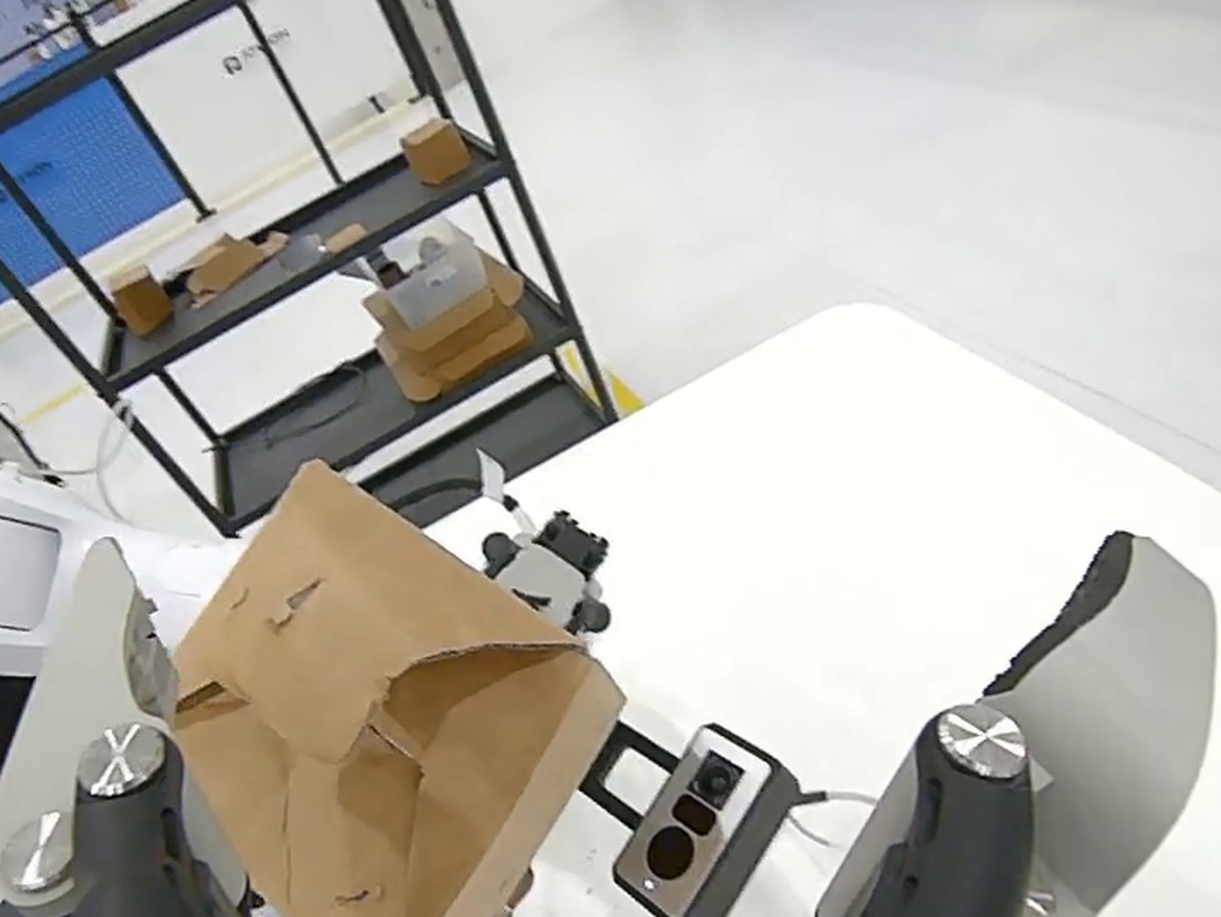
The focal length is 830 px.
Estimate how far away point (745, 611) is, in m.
0.558
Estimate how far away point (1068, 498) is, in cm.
51.6
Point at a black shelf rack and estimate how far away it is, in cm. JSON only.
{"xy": [349, 415], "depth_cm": 162.6}
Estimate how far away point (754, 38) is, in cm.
323.8
